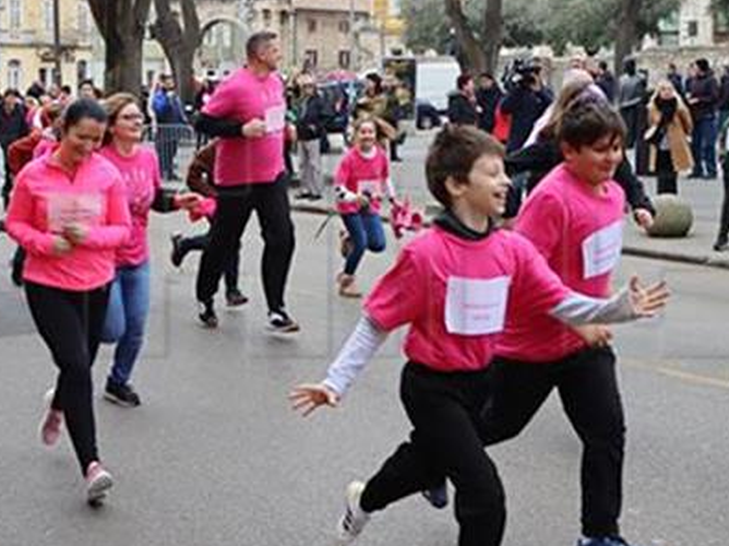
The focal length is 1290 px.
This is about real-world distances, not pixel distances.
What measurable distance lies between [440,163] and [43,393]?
3.82 m

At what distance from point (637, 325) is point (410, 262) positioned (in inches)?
221

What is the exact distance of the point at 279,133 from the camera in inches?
341

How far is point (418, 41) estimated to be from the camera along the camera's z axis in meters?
68.8

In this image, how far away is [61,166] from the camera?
552 centimetres

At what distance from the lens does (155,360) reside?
26.4ft

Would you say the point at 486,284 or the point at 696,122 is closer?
the point at 486,284

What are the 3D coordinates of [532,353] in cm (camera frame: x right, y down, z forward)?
(59, 28, 466)

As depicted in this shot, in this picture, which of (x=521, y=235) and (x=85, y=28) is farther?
(x=85, y=28)

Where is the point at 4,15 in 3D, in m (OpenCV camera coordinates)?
(-21.32, -15.29, 74.93)

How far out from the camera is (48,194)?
17.9 ft

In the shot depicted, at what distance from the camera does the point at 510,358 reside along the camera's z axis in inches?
186

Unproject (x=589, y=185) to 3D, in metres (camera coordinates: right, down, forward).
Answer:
(0.82, -0.32, 4.83)

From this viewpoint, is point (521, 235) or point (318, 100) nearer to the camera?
point (521, 235)

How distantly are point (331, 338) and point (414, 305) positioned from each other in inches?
187

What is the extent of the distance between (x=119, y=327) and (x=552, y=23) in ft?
190

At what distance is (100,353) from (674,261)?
645 centimetres

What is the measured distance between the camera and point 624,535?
506cm

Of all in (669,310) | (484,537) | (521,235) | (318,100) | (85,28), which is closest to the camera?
(484,537)

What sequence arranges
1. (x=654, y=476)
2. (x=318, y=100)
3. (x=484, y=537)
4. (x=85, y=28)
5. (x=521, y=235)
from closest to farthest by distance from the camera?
(x=484, y=537), (x=521, y=235), (x=654, y=476), (x=318, y=100), (x=85, y=28)

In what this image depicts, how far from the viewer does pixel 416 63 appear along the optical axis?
151ft

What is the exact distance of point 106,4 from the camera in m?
20.1

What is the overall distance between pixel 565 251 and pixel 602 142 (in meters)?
0.42
